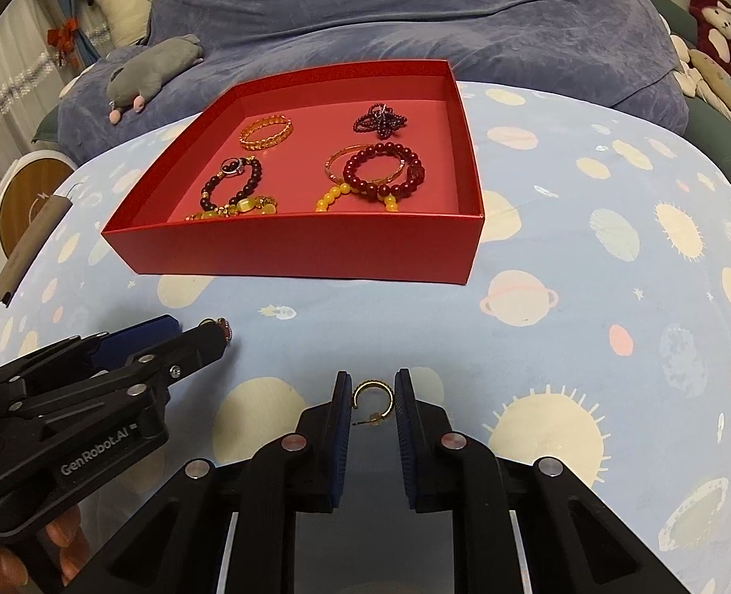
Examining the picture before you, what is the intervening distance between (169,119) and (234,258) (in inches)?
36.82

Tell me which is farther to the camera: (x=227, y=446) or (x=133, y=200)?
(x=133, y=200)

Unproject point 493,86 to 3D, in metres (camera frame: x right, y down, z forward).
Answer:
(0.155, -0.263, 0.307)

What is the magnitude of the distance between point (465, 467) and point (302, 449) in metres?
0.040

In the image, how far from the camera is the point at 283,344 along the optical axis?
16.0cm

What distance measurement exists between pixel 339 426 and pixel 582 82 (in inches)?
37.16

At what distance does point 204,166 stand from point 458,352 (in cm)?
28.6

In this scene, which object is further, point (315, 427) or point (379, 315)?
point (379, 315)

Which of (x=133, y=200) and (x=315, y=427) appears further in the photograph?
(x=133, y=200)

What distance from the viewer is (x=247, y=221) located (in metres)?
0.140

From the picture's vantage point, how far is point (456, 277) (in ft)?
0.517

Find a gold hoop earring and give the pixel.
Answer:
[371,401]

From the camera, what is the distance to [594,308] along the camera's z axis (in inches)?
5.71

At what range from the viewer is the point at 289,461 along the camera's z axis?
0.221 feet

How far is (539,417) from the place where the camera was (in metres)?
0.123

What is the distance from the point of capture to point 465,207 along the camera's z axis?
0.161 metres

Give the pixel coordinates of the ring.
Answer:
(227, 331)

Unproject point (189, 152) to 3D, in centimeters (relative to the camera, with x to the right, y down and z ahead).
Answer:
(-16.5, -13.6, 24.2)

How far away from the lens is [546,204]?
0.188 m

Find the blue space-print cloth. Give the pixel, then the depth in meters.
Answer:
(603,318), 0.141 meters

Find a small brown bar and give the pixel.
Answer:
(29, 247)
